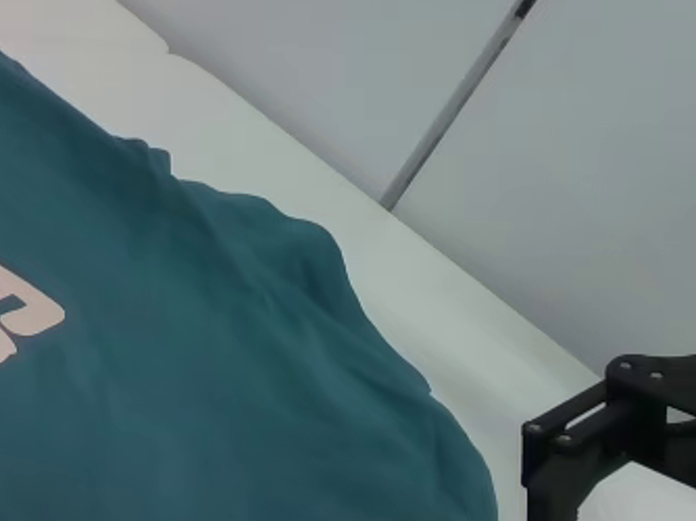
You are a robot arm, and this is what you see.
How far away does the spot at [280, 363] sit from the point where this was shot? about 54.6 cm
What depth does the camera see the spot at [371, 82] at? about 88.7 cm
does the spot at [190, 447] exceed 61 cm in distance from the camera no
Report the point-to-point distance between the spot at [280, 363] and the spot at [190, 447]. about 10.1 cm
